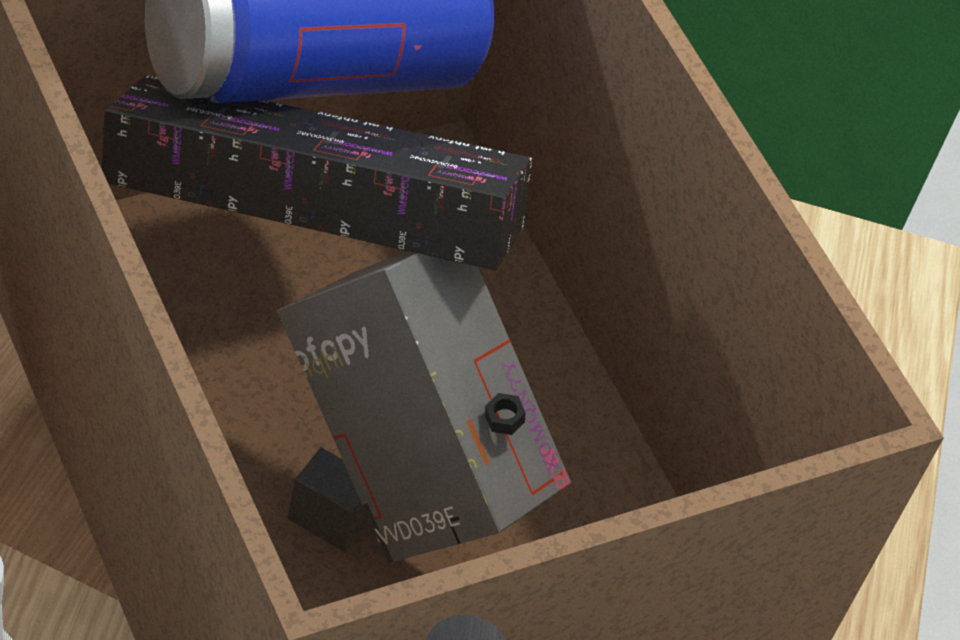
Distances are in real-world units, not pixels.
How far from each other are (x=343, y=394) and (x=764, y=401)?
19.9 cm

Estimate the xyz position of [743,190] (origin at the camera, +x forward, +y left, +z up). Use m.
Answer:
(1.126, -0.121, 0.059)

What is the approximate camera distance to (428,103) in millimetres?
1375

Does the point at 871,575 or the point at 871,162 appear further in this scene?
the point at 871,162

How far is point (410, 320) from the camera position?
1.093 metres

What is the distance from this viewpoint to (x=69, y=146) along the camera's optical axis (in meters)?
1.057

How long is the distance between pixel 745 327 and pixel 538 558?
0.231 meters

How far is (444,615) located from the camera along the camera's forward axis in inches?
38.16

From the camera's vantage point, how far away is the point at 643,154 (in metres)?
1.209

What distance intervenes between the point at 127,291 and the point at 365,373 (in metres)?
0.139

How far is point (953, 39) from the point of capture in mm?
1588

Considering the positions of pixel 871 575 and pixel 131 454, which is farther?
pixel 871 575

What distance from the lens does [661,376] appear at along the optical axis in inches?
49.21

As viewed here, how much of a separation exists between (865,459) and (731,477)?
184mm

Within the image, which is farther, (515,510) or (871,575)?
(871,575)

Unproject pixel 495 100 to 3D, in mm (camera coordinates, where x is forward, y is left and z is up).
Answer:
(1355, -9, 121)

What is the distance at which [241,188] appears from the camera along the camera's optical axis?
1.119m

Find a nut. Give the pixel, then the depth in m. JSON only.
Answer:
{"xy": [506, 404], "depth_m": 1.113}
